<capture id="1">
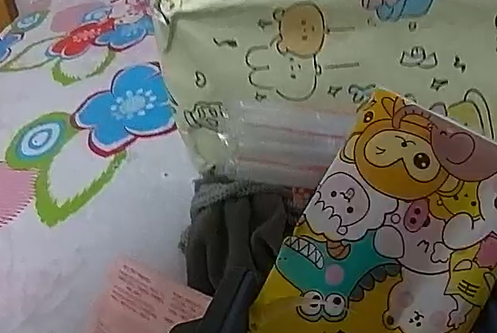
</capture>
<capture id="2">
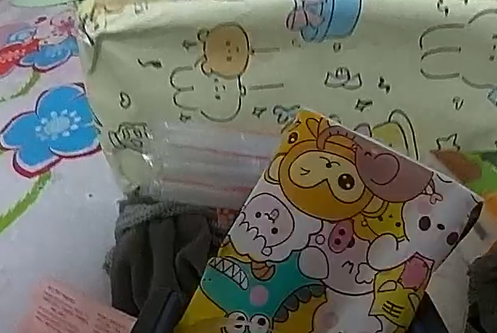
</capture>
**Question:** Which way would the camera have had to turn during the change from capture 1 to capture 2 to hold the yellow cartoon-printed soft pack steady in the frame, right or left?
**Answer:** Left.

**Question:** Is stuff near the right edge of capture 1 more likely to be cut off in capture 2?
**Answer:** No.

